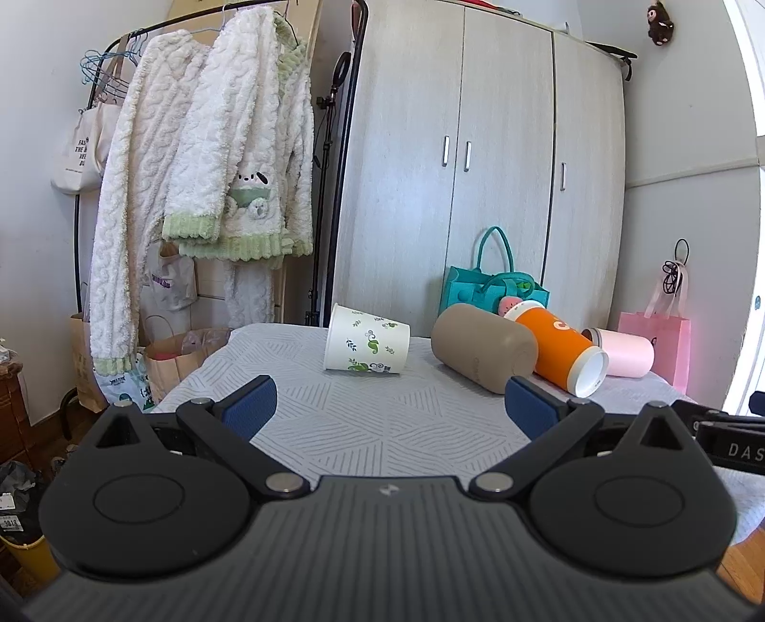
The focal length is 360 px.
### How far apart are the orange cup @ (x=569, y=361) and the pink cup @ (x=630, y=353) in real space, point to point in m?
0.143 m

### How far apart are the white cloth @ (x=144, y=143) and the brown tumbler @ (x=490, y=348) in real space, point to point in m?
0.875 m

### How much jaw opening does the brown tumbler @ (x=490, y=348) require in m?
0.071 m

